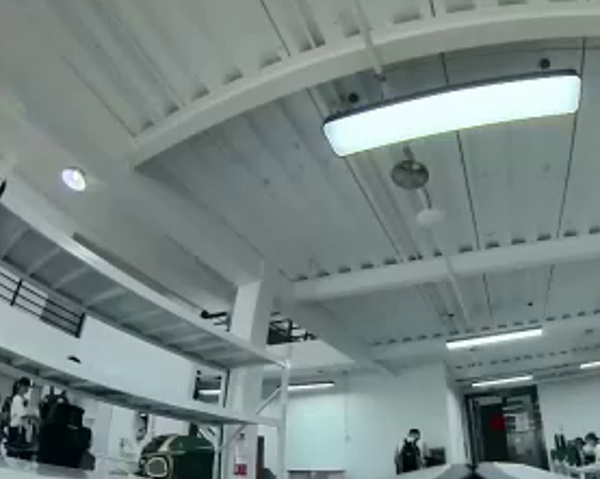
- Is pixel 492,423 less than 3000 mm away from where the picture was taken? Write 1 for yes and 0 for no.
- 0
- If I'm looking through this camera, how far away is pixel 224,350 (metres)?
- It's about 2.188 m away.
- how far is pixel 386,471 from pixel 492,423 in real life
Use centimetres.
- approx 197.0 cm
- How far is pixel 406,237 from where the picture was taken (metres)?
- Close to 2.607 m.
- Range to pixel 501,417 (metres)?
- Pixel 501,417 sits about 4.145 m away.
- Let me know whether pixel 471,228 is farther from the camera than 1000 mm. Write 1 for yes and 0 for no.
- 1
